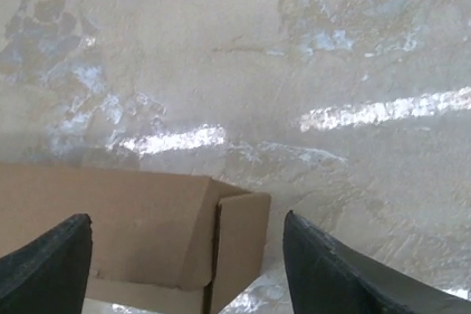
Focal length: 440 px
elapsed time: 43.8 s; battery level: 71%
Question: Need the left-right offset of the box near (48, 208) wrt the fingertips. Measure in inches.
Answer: left by 2.4 inches

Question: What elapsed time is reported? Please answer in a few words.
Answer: 43.8 s

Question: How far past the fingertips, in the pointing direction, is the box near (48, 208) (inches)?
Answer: 1.1 inches

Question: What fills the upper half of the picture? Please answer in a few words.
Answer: A shiny grey floor.

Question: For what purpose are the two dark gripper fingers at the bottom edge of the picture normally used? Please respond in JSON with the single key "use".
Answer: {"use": "grasping and holding objects"}

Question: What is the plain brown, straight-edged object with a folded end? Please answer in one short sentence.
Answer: It is a cardboard box.

